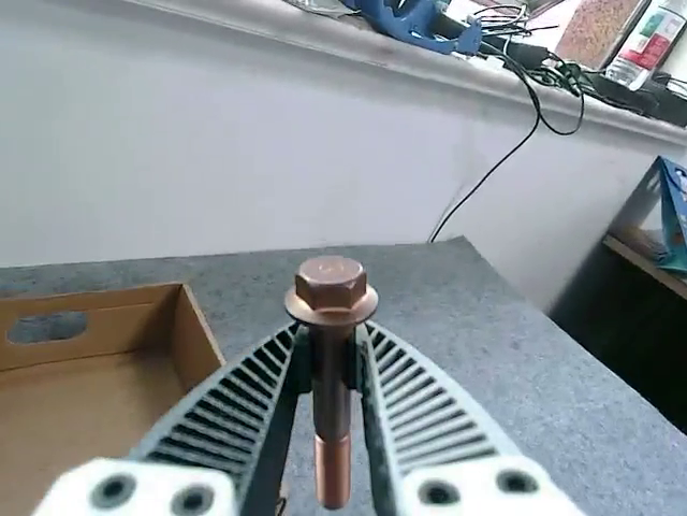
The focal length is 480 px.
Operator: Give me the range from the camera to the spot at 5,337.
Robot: Approx. 321 mm
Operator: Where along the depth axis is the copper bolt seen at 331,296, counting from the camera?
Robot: Approx. 114 mm
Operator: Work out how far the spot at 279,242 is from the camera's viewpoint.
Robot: Approx. 580 mm
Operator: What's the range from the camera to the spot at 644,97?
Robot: Approx. 845 mm
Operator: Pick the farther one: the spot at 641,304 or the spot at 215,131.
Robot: The spot at 641,304
